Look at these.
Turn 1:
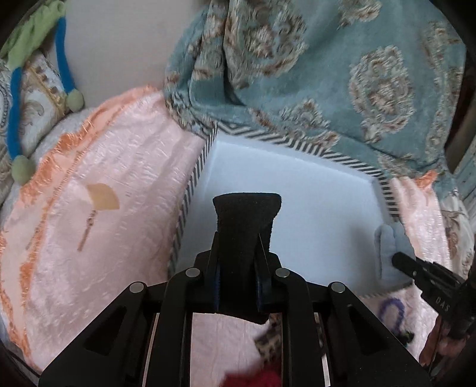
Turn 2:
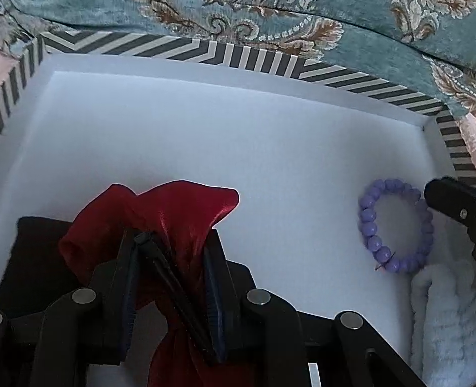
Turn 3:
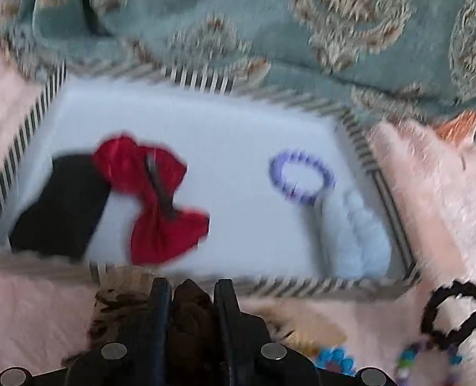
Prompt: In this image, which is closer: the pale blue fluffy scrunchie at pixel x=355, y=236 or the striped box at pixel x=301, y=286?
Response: The striped box is the nearer one.

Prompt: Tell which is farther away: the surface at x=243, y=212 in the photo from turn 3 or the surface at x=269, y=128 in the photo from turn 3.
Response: The surface at x=269, y=128 in the photo from turn 3 is further.

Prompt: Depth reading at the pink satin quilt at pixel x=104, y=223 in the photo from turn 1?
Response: The depth is 19 centimetres.

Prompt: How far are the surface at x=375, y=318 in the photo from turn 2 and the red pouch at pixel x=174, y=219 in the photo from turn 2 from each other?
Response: My estimate is 13 centimetres.

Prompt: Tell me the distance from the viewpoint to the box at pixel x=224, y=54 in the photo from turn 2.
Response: It's about 18 centimetres away.

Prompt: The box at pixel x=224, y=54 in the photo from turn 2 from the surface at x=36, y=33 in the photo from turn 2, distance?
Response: Best guess: 16 centimetres.

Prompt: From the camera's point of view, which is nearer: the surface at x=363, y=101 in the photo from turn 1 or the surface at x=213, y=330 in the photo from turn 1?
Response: The surface at x=213, y=330 in the photo from turn 1 is closest.

